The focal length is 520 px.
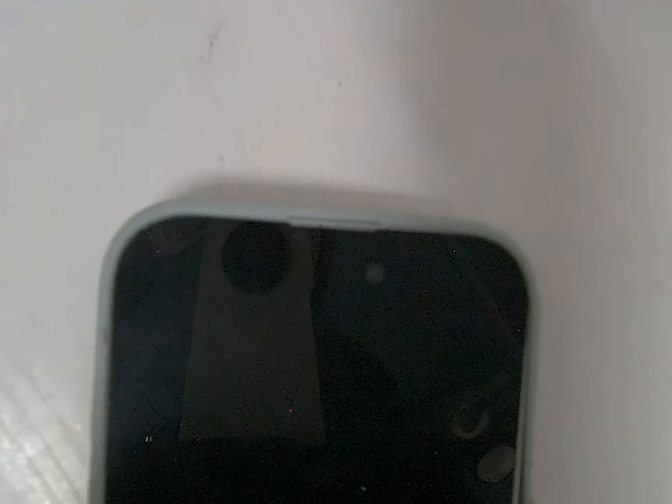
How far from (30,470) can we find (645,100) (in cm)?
12.1

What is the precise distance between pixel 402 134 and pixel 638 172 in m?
0.04

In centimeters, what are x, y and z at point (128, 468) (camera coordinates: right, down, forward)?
(-3.2, 3.1, 7.6)

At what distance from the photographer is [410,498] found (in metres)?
0.08

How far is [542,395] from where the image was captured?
3.77 inches

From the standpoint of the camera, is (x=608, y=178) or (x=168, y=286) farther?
(x=608, y=178)

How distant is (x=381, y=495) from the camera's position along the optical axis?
0.273 ft

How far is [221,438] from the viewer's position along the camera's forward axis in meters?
0.08

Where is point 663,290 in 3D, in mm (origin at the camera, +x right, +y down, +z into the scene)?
(58, 7, 100)

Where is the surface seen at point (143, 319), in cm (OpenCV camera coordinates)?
(-2.9, 1.0, 7.7)

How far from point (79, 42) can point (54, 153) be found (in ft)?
0.06

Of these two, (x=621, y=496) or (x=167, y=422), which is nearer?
(x=167, y=422)

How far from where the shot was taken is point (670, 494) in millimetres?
100

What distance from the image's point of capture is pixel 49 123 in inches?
3.27

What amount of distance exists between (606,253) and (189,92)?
7.7 cm

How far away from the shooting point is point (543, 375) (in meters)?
0.10

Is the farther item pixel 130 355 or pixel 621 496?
pixel 621 496

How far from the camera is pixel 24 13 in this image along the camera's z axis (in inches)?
3.27

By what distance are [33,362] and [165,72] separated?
49mm

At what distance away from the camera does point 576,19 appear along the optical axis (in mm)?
98

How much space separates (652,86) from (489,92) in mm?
30
